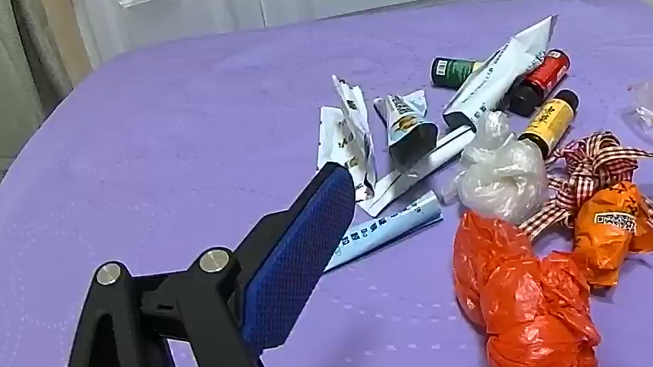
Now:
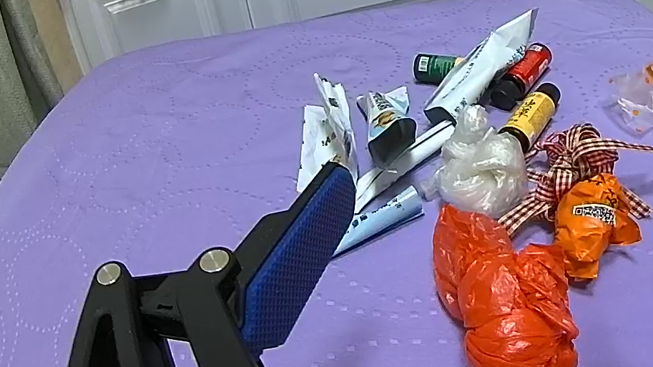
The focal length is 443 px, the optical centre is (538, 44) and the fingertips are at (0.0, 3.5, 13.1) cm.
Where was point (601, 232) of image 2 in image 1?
[622, 239]
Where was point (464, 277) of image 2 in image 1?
[487, 284]
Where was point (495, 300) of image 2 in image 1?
[519, 306]
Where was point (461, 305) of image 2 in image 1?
[484, 311]
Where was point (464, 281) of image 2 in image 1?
[487, 287]
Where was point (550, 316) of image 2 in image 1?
[573, 323]
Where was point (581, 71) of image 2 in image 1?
[600, 78]
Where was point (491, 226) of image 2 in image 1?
[513, 232]
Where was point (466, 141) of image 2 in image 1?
[487, 146]
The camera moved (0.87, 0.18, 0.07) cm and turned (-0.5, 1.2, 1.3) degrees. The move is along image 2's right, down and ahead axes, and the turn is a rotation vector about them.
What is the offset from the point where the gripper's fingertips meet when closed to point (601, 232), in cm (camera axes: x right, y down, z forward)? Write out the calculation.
Match in image 1: (622, 239)
Lens distortion: too large to triangulate
Depth ≈ 19.7 cm
Right of the camera ≈ 3.0 cm
Down from the camera ≈ 9.0 cm
From the fingertips = (right, down, depth) − fingertips = (3.0, 9.0, 19.7) − (0.0, 3.5, 13.1) = (3.0, 5.5, 6.6) cm
Would closing now pinch that exact spot? no
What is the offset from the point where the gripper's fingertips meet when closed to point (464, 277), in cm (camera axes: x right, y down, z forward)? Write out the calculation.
Match in image 1: (487, 284)
Lens distortion: too large to triangulate
Depth ≈ 16.6 cm
Right of the camera ≈ -3.1 cm
Down from the camera ≈ 9.8 cm
From the fingertips = (right, down, depth) − fingertips = (-3.1, 9.8, 16.6) − (0.0, 3.5, 13.1) = (-3.1, 6.3, 3.5) cm
Would closing now pinch that exact spot? no
